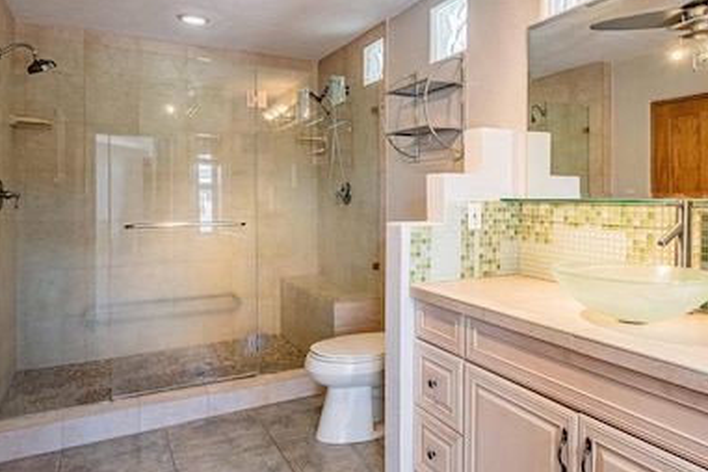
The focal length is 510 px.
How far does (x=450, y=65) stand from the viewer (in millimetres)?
2660

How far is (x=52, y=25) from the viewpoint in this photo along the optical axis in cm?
346

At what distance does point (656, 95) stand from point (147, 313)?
11.4 feet

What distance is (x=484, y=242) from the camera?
2.20m

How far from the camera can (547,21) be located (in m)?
2.03

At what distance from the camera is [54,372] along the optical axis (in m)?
3.46

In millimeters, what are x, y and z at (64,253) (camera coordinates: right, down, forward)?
(-1968, 111, 3617)

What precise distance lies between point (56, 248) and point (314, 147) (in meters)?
1.95

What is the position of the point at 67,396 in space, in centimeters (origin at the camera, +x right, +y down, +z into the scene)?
(-161, 90, 303)

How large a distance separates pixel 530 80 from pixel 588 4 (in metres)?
0.37

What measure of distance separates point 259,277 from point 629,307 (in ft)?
10.2

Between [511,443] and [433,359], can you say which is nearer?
[511,443]

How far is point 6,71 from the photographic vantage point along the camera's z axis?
122 inches

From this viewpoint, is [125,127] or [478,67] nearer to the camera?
[478,67]

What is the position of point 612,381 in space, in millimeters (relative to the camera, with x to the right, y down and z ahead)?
(648, 361, 1253)

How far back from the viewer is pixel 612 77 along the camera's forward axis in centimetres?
183

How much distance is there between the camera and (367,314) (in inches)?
133

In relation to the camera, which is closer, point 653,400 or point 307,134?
point 653,400

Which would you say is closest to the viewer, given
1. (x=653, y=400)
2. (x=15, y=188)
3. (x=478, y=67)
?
(x=653, y=400)

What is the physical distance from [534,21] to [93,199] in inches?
121

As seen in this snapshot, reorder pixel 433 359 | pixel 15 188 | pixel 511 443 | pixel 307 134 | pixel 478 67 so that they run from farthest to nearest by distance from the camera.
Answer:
1. pixel 307 134
2. pixel 15 188
3. pixel 478 67
4. pixel 433 359
5. pixel 511 443

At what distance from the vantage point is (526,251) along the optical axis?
2234 mm

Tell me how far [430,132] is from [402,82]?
0.45m
